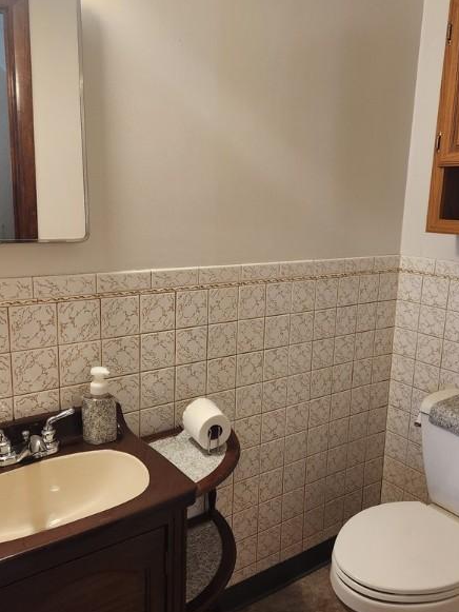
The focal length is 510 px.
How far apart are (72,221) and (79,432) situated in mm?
528

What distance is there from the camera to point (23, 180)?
1172 mm

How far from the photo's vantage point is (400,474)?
6.83ft

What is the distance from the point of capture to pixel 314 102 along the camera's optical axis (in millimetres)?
1638

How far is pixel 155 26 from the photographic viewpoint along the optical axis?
1.31 meters

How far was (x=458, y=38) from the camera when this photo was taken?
1569mm

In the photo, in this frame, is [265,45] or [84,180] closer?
[84,180]

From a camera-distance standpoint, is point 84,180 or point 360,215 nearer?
point 84,180

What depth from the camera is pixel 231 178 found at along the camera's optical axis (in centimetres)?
151

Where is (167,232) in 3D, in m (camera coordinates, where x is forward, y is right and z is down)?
(1.43, -0.17, -0.21)

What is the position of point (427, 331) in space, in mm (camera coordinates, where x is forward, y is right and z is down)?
(1928, 765, 97)

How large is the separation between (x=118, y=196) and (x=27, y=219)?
0.24 metres

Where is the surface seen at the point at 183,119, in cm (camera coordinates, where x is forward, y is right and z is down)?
(140, -13, -51)

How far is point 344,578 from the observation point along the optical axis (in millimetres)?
1355

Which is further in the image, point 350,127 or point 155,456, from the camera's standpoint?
point 350,127

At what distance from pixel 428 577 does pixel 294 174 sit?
122 centimetres

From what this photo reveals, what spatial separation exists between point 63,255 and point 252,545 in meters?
1.21

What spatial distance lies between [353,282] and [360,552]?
902mm

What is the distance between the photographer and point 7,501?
1.15 meters

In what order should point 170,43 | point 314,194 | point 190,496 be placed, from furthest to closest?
point 314,194 > point 170,43 > point 190,496

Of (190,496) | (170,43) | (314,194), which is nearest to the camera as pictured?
(190,496)

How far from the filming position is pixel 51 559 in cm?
93

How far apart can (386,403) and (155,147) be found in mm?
1401
